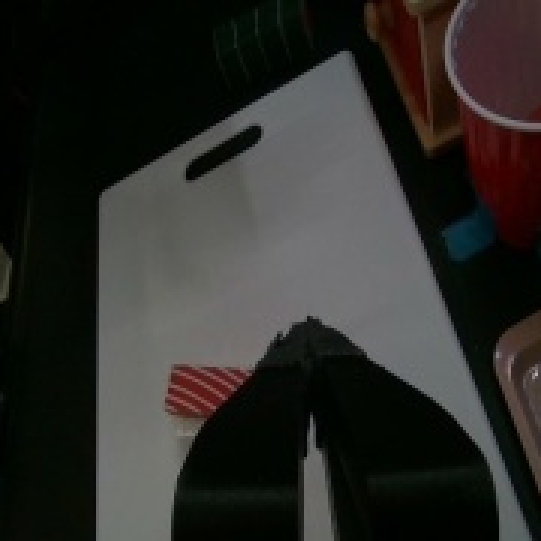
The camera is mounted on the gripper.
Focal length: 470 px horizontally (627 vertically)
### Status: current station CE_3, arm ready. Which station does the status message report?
CE_3

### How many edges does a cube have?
Twelve edges

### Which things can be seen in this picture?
A white cutting board, a red-and-white striped item, a red cup, a black gripper, a piece of blue tape, part of a pinkish tray and a wooden-and-red object are in view.

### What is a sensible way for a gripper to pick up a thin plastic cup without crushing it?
Grip it gently by the rim

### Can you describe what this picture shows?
A black gripper hovers over a white board with a red-and-white striped item on it, on a dark surface with a red cup to the right.

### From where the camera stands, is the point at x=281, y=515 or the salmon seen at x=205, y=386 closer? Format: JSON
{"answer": "point at x=281, y=515"}

